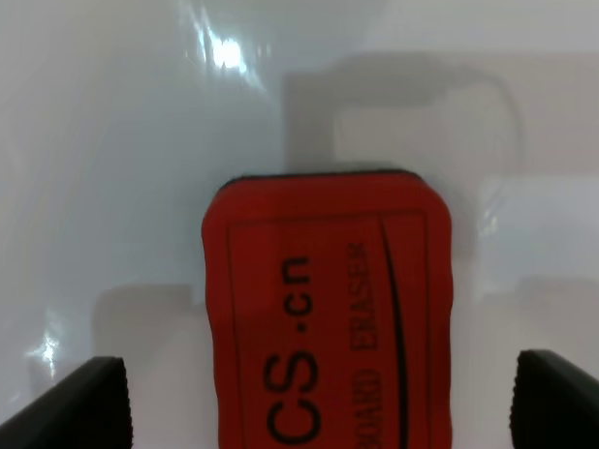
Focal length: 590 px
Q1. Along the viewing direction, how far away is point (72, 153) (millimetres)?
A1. Depth: 144 millimetres.

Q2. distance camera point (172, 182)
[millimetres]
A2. Around 148 millimetres.

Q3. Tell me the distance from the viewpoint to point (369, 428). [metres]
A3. Around 0.147 metres.

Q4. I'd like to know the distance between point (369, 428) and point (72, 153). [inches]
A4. About 3.9 inches.

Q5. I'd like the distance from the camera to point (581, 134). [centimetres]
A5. It's roughly 15.1 centimetres from the lens.

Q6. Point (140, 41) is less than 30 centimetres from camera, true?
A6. Yes

